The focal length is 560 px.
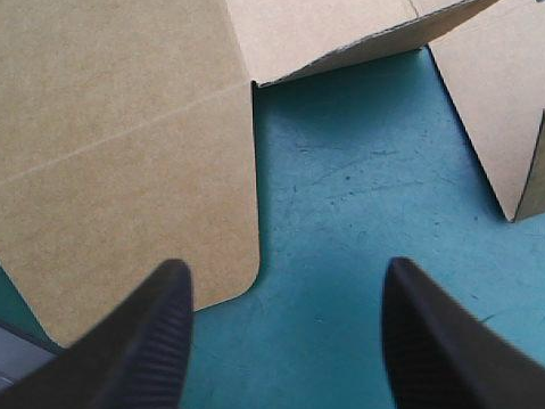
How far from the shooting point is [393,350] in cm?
11.5

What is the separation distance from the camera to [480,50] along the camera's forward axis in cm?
29.3

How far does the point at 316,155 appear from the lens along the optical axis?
0.299 meters

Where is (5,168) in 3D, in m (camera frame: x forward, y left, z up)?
(0.311, 0.146, 0.020)

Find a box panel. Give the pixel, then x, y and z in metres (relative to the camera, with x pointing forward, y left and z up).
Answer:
(84, 52), at (0.310, 0.105, 0.085)

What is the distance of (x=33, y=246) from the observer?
30.7 cm

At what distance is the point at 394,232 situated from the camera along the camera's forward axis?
0.292 m

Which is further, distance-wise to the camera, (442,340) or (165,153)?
(165,153)

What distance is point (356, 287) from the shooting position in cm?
29.2

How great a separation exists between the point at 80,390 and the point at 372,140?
24.1 centimetres

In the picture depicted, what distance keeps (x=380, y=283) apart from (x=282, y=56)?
0.131 m

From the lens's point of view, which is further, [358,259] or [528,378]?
[358,259]

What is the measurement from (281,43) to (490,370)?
0.250m

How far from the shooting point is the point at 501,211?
0.944 ft

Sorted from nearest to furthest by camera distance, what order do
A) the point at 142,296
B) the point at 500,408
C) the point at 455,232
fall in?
the point at 500,408 < the point at 142,296 < the point at 455,232

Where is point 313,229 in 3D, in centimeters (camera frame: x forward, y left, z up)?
(29.6, -2.1, -1.3)

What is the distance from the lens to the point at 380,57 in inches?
11.67

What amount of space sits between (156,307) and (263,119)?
0.215 m
